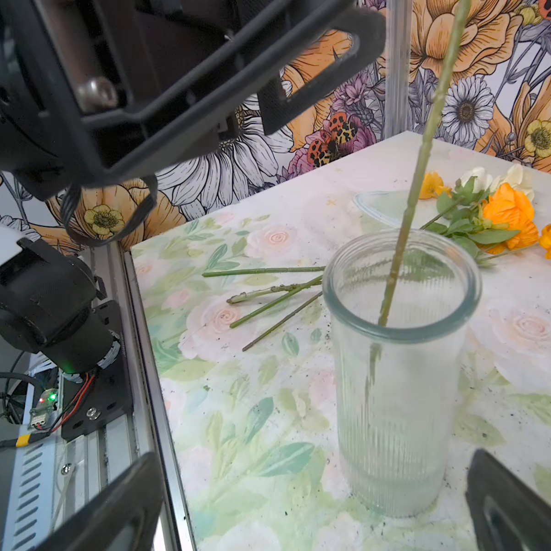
My fingers vs the rose stem @ (278, 322): how far apart, left to right? No need to be exact. Tell me briefly.
4cm left, roughly.
How much more forward travel do the fingers need to be level with the rose stem @ (278, 322)? No need to be exact. Tell me briefly.
About 28cm.
